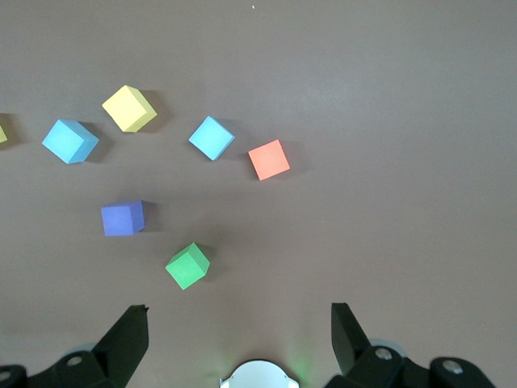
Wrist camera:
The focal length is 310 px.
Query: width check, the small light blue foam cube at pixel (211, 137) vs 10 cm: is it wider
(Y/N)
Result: N
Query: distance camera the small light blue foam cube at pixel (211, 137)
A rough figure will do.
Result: 59 cm
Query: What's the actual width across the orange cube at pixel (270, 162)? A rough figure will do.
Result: 6 cm
